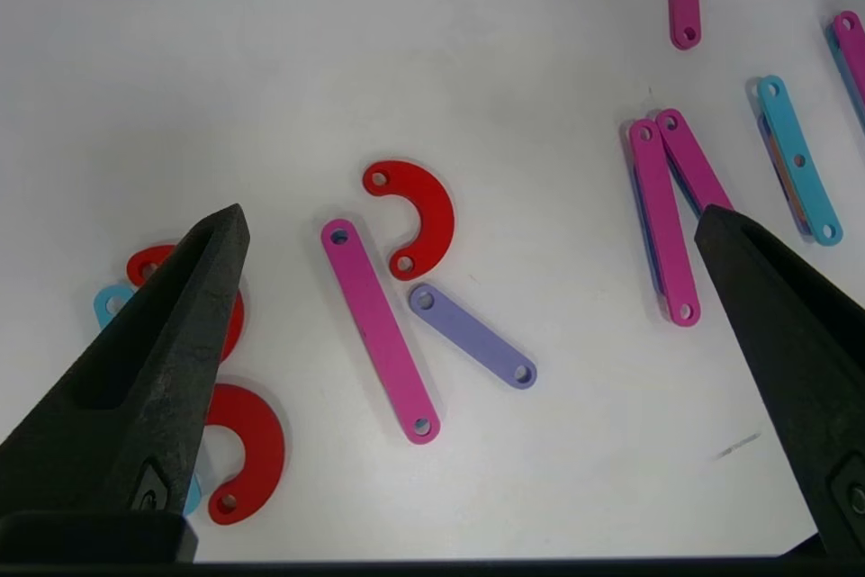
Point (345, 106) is 0.00m above the table.
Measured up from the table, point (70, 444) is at 0.25m.
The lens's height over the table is 0.33m.
